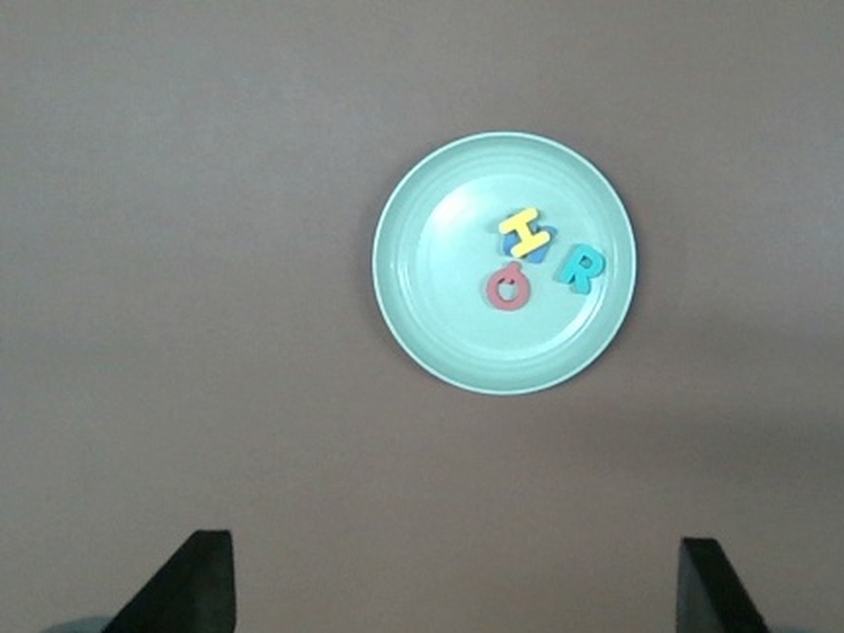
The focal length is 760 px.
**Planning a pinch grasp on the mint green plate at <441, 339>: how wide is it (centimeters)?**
20.0cm

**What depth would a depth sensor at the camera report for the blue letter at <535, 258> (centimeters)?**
59.1cm

